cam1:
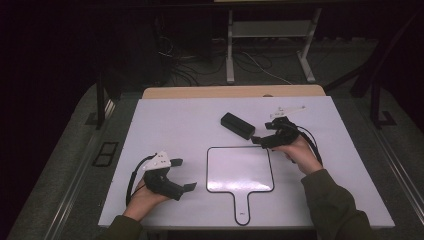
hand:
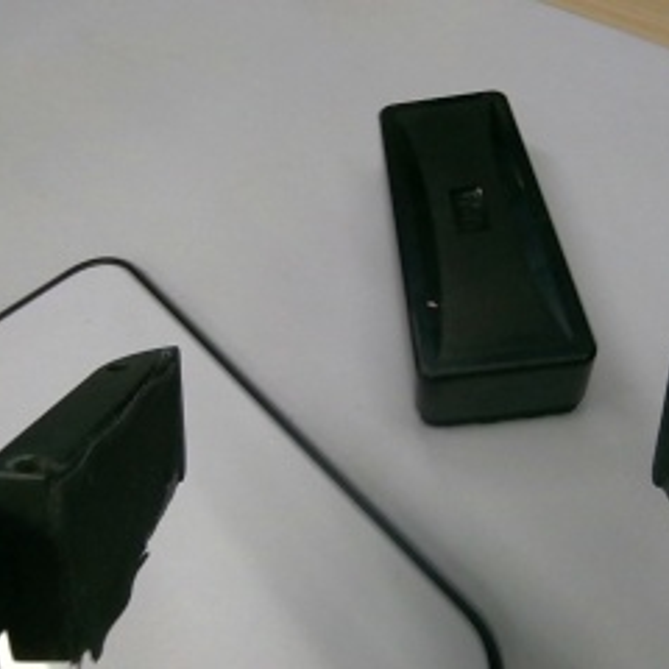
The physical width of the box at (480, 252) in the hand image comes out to 4.7 cm.
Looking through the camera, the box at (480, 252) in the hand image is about 18.2 cm away.
